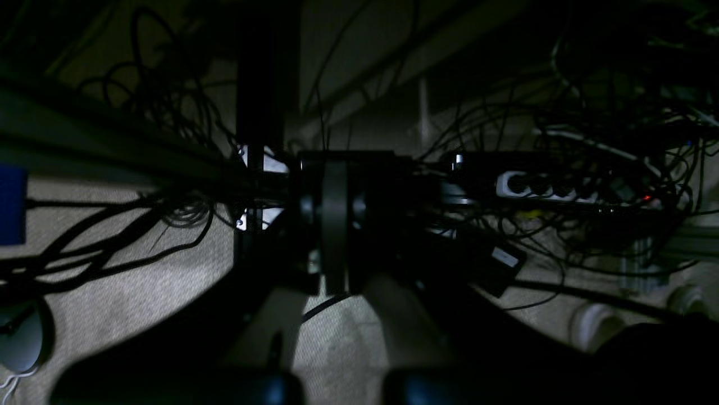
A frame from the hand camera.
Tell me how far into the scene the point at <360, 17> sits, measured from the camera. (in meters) About 0.290 m.
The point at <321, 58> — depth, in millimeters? About 289 mm.
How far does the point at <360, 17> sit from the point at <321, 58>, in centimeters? About 5.4 cm.
